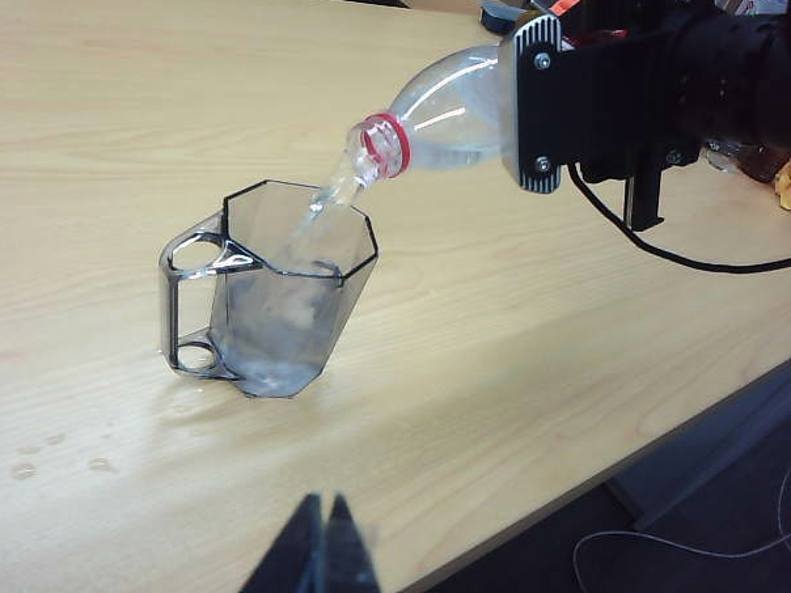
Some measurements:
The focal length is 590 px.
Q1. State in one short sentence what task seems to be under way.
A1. A robot is pouring clear liquid from a bottle into a transparent mug.

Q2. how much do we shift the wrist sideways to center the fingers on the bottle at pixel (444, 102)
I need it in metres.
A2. Right by 0.037 m.

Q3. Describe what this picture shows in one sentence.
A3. A black robotic gripper tilts a clear plastic bottle with a red neck ring over a transparent, angular mug with a handle on a light wood table, with a few drops of liquid on the tabletop.

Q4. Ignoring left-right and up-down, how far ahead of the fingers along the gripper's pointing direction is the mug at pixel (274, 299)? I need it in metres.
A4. 0.180 m.

